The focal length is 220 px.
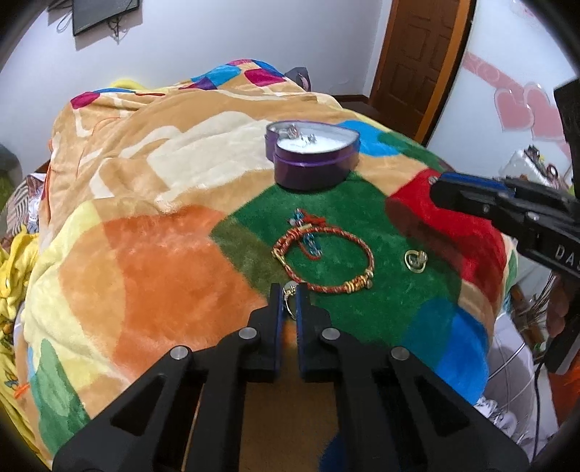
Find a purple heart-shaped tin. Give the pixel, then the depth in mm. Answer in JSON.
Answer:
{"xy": [311, 170], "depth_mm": 176}

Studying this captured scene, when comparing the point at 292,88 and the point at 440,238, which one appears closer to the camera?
the point at 440,238

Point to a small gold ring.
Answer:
(415, 260)

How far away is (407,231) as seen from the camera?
169 millimetres

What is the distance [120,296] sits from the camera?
0.087 m

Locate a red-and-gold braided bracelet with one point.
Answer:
(326, 261)

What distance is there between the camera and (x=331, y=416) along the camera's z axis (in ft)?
0.253

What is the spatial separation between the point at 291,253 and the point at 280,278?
2.3 centimetres

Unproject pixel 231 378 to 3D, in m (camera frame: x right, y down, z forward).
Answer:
(-0.017, 0.042, 0.054)

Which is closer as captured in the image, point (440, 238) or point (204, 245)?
point (204, 245)

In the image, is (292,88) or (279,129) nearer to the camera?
(279,129)

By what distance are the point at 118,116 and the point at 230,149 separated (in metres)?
0.414

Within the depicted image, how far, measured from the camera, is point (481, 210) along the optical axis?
0.294 feet

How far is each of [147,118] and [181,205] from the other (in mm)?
210

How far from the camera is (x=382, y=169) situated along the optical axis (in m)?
0.218

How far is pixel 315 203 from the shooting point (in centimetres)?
18.4

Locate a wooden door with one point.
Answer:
(424, 54)

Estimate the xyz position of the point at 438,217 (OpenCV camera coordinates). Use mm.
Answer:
(142, -16, 181)

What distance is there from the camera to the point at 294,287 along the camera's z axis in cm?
13.3

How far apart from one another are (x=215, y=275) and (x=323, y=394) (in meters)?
0.084

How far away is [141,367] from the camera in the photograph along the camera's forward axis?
72mm

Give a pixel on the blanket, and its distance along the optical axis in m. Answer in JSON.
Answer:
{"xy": [163, 254], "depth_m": 0.114}
